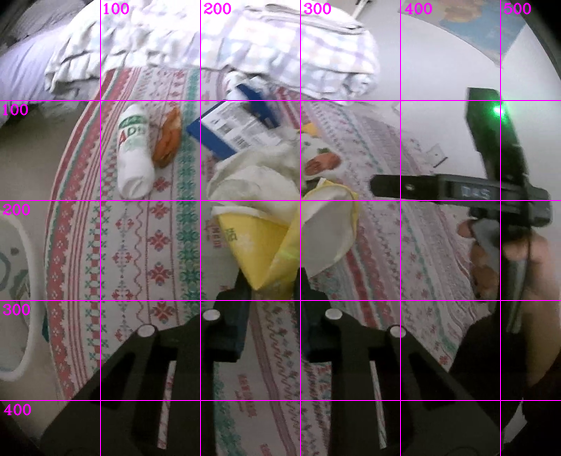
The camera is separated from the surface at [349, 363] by 5.1 cm.
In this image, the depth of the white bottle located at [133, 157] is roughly 13.9 cm.
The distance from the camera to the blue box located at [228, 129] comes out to 19.6 cm.
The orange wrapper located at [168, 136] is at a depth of 18.7 cm.
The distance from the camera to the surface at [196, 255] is 15.9 cm.
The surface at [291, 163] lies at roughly 15.1 cm from the camera.
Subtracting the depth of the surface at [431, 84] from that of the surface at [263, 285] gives -66.5 cm.
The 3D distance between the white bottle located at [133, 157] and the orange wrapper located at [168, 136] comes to 5.8 cm.
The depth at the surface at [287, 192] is 13.2 cm.
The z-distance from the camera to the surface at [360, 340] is 6.0 cm.
